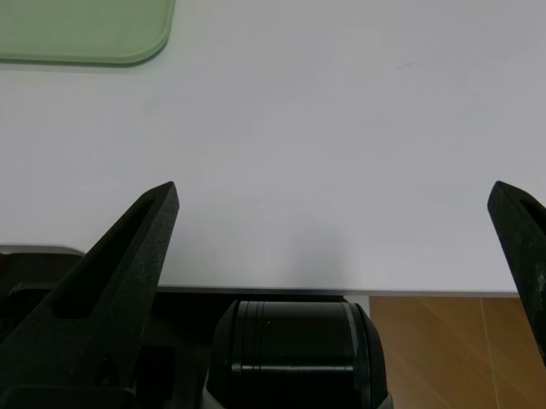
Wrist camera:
Is the gap between the camera and pixel (31, 66) smaller than 13 cm?
Answer:
no
Identify the one closer to the camera: pixel (352, 87) or pixel (441, 266).
Answer:
pixel (441, 266)
Is it the case that pixel (105, 186) lies farther from the camera than pixel (116, 268)?
Answer:
yes
Note to self: check how much farther pixel (535, 65) is from the camera than pixel (85, 372). A rough figure will do.
Answer:
26 cm
